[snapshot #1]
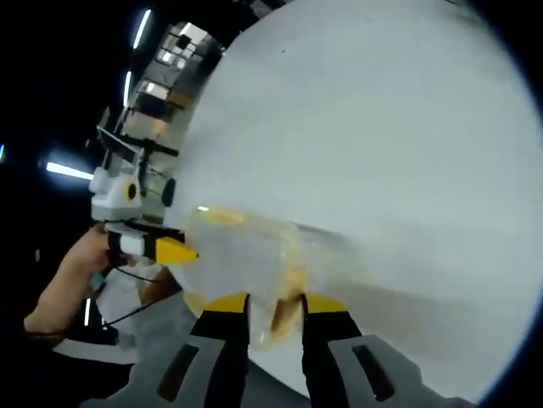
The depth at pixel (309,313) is 0.08 m.
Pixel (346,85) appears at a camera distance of 0.18 m.
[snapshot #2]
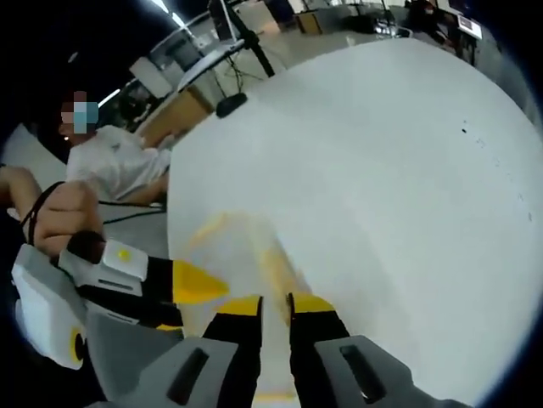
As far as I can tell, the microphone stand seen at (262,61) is 0.56 m from the camera.
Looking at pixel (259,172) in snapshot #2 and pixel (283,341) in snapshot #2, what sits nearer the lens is pixel (283,341) in snapshot #2.
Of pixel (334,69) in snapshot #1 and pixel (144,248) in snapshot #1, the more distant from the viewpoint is pixel (334,69) in snapshot #1.
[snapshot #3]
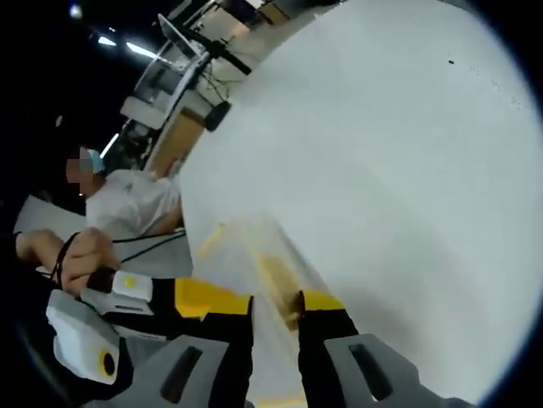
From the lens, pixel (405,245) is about 0.13 m away.
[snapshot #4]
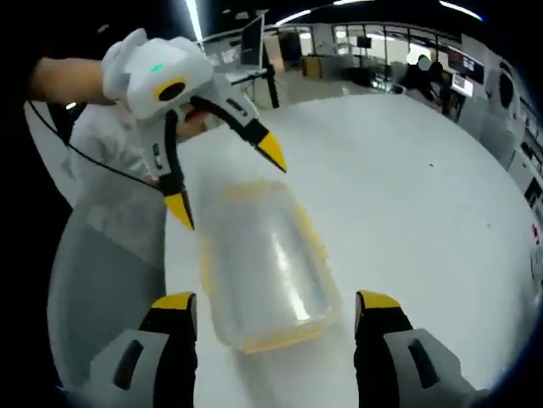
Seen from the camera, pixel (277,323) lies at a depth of 0.18 m.
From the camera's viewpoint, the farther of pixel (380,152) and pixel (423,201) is pixel (380,152).
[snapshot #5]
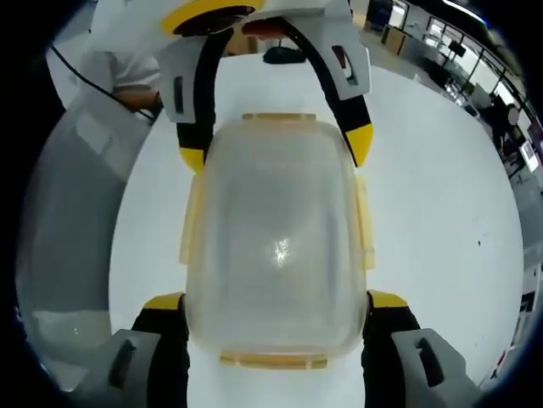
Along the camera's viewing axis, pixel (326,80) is 0.08 m out.
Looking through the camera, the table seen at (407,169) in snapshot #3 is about 0.14 m away.
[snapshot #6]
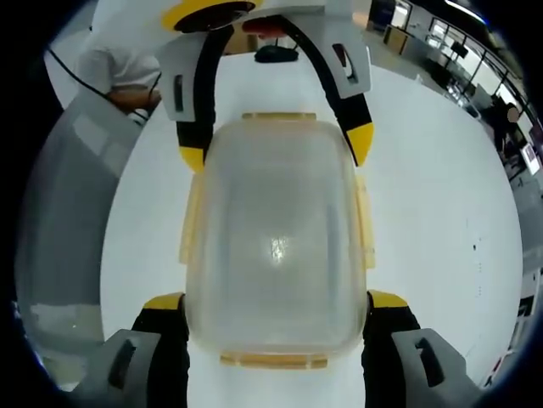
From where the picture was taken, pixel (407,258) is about 0.16 m away.
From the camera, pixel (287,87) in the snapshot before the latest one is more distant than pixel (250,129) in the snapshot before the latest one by 0.11 m.
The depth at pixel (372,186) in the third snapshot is 0.16 m.
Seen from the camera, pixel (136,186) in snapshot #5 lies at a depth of 0.20 m.
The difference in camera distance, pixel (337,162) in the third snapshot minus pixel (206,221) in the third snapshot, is -0.15 m.
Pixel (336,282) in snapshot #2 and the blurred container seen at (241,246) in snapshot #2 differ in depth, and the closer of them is pixel (336,282) in snapshot #2.
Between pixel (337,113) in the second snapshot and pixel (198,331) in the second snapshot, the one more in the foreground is pixel (198,331) in the second snapshot.
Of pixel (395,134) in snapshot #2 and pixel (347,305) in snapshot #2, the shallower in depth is pixel (347,305) in snapshot #2.
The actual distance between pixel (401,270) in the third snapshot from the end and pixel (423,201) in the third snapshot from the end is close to 0.15 m.
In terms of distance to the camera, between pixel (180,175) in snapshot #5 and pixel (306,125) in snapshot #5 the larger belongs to pixel (180,175) in snapshot #5.
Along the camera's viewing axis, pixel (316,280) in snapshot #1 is 0.17 m out.
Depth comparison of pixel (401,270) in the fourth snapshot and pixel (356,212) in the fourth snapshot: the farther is pixel (356,212) in the fourth snapshot.
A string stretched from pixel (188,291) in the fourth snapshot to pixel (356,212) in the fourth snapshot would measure 0.28 m.
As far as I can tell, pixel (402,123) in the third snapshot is 0.15 m from the camera.
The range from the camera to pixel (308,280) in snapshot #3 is 0.18 m.
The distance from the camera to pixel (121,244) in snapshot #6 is 0.17 m.
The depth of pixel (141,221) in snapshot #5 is 0.18 m.
